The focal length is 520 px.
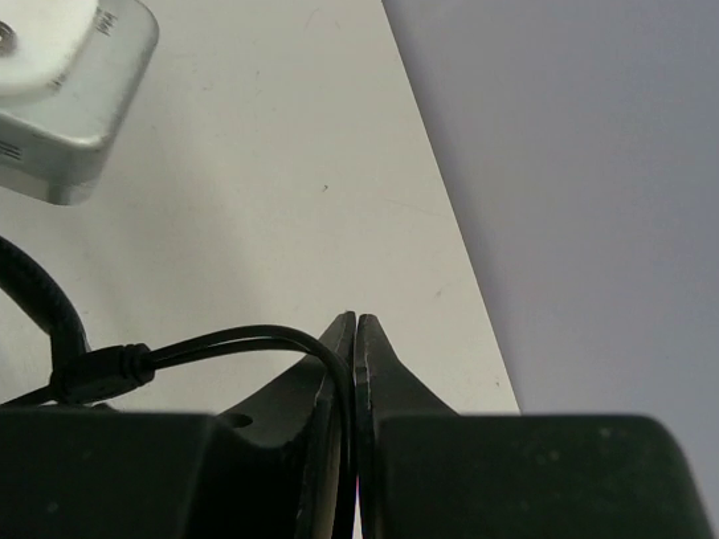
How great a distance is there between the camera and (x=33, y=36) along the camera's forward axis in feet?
0.288

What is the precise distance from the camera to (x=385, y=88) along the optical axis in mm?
593

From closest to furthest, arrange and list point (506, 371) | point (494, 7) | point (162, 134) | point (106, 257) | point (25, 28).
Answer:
1. point (25, 28)
2. point (106, 257)
3. point (162, 134)
4. point (494, 7)
5. point (506, 371)

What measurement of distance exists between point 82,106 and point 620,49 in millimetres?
477

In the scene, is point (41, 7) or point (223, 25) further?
point (223, 25)

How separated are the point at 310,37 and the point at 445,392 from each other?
15.81 inches

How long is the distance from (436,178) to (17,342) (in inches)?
17.37

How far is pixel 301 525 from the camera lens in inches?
2.38

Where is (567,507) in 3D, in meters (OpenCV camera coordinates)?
(0.012, 0.014, 0.030)

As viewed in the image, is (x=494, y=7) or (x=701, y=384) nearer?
(x=701, y=384)

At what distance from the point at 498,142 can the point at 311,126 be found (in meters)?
0.204

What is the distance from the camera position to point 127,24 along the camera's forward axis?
105mm

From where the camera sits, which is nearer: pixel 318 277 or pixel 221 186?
pixel 221 186

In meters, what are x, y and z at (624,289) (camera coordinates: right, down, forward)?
(0.258, 0.019, 0.494)

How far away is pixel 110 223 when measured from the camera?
39.6 centimetres

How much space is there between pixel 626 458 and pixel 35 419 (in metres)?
0.039

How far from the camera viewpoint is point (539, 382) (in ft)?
1.951

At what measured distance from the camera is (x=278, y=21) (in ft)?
1.717

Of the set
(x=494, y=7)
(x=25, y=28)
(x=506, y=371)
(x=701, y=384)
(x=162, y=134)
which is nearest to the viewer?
(x=25, y=28)

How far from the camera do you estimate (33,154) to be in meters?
0.096

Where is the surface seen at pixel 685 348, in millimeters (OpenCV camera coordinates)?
(300, 73, 464)

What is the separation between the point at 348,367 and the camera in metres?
0.104

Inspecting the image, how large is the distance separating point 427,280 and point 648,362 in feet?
0.770
